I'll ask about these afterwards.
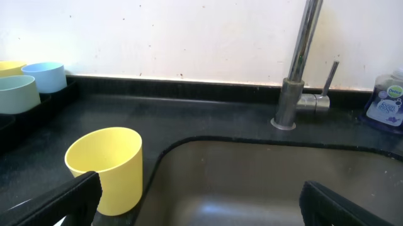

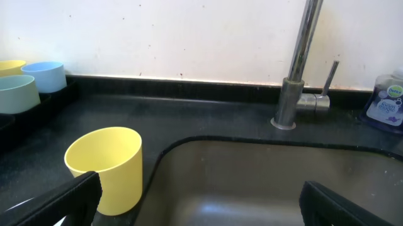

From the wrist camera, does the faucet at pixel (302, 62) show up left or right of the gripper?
I'm going with right.
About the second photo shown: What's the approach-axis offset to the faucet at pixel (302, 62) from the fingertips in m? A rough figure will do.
0.29 m in the pointing direction.
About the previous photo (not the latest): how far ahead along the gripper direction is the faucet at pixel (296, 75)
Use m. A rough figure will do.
Roughly 0.29 m ahead of the tips.
